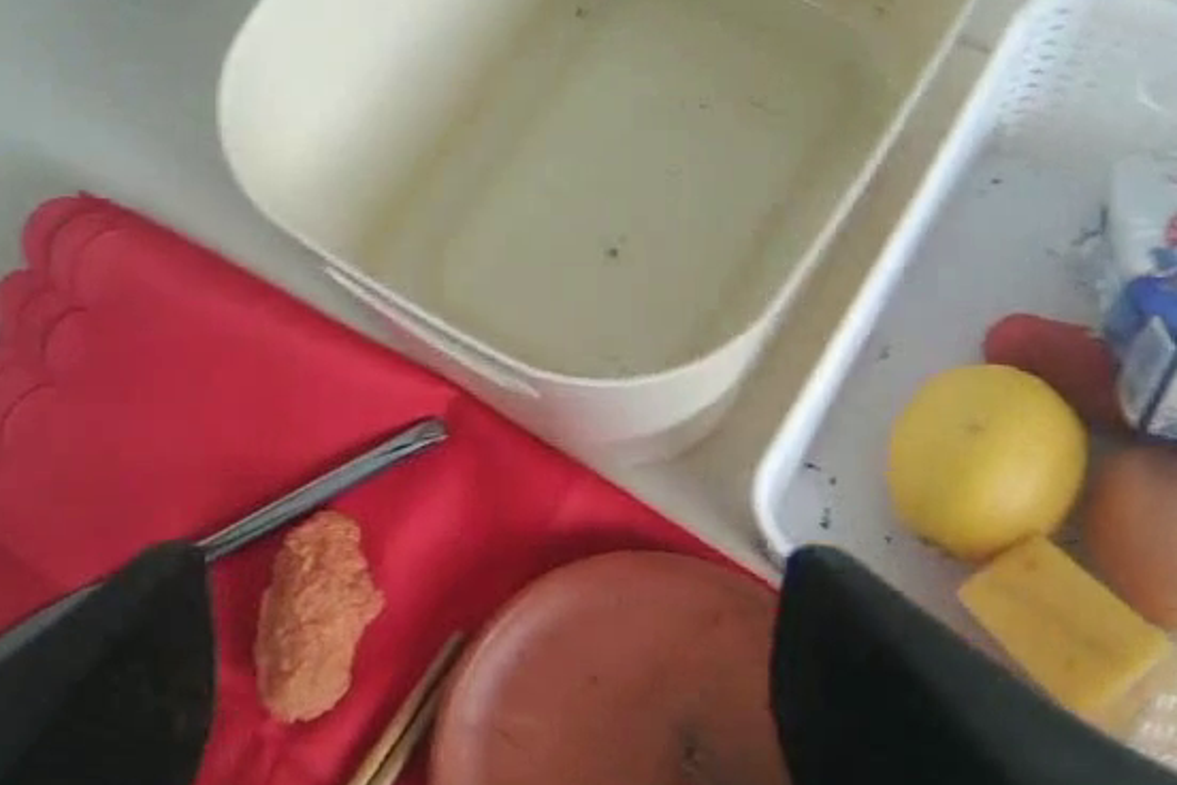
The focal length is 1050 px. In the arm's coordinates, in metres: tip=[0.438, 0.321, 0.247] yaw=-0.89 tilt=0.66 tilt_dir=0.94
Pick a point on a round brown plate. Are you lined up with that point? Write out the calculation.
Round brown plate: pixel (606, 747)
Going straight down, the gripper lands at: (623, 628)
Gap right in the picture: about -0.007 m
Gap up in the picture: about -0.038 m
Picture right, in the arm's axes = (cos(yaw), sin(yaw)) = (cos(-0.89), sin(-0.89)) = (0.629, -0.777)
Picture up, in the arm's axes = (-sin(yaw), cos(yaw)) = (0.777, 0.629)
Move = gap right * picture right + gap up * picture up = -0.007 * (0.629, -0.777) + (-0.038) * (0.777, 0.629) = (-0.034, -0.018) m
New position = tip + move = (0.438, 0.321) + (-0.034, -0.018) = (0.404, 0.303) m
Distance to move = sqrt((-0.034)^2 + (-0.018)^2) = 0.038 m
Lined up (within 0.02 m)? 0.038 >= 0.02, so no
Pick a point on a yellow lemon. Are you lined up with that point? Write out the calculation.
Yellow lemon: pixel (990, 444)
Going straight down, the gripper lands at: (623, 628)
Gap right in the picture: about 0.114 m
Gap up in the picture: about 0.055 m
Picture right, in the arm's axes = (cos(yaw), sin(yaw)) = (cos(-0.89), sin(-0.89)) = (0.629, -0.777)
Picture up, in the arm's axes = (-sin(yaw), cos(yaw)) = (0.777, 0.629)
Move = gap right * picture right + gap up * picture up = 0.114 * (0.629, -0.777) + 0.055 * (0.777, 0.629) = (0.114, -0.054) m
New position = tip + move = (0.438, 0.321) + (0.114, -0.054) = (0.552, 0.267) m
Distance to move = sqrt(0.114^2 + (-0.054)^2) = 0.126 m
Lined up (within 0.02 m)? 0.126 >= 0.02, so no
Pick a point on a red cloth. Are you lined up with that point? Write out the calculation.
Red cloth: pixel (156, 391)
Going straight down, the gripper lands at: (623, 628)
Gap right in the picture: about -0.185 m
Gap up in the picture: about 0.089 m
Picture right, in the arm's axes = (cos(yaw), sin(yaw)) = (cos(-0.89), sin(-0.89)) = (0.629, -0.777)
Picture up, in the arm's axes = (-sin(yaw), cos(yaw)) = (0.777, 0.629)
Move = gap right * picture right + gap up * picture up = -0.185 * (0.629, -0.777) + 0.089 * (0.777, 0.629) = (-0.047, 0.200) m
New position = tip + move = (0.438, 0.321) + (-0.047, 0.200) = (0.391, 0.521) m
Distance to move = sqrt((-0.047)^2 + 0.200^2) = 0.205 m
Lined up (within 0.02 m)? 0.205 >= 0.02, so no
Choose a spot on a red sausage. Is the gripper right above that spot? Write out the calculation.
Red sausage: pixel (1060, 353)
Going straight down, the gripper lands at: (623, 628)
Gap right in the picture: about 0.148 m
Gap up in the picture: about 0.090 m
Picture right, in the arm's axes = (cos(yaw), sin(yaw)) = (cos(-0.89), sin(-0.89)) = (0.629, -0.777)
Picture up, in the arm's axes = (-sin(yaw), cos(yaw)) = (0.777, 0.629)
Move = gap right * picture right + gap up * picture up = 0.148 * (0.629, -0.777) + 0.090 * (0.777, 0.629) = (0.163, -0.058) m
New position = tip + move = (0.438, 0.321) + (0.163, -0.058) = (0.601, 0.263) m
Distance to move = sqrt(0.163^2 + (-0.058)^2) = 0.173 m
Lined up (within 0.02 m)? 0.173 >= 0.02, so no
